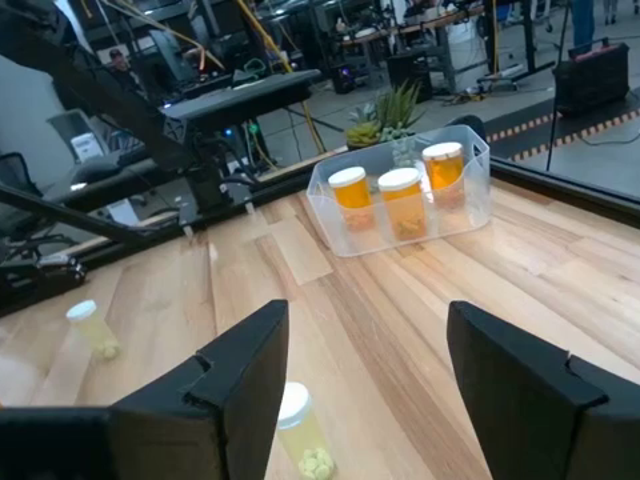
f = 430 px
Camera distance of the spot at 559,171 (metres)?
About 2.418 m
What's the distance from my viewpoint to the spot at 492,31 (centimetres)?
About 411.9 cm
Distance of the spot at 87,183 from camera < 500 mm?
No
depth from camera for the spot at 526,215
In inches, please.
About 18.1 in
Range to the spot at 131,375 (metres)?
About 0.419 m
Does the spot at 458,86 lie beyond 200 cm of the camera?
Yes
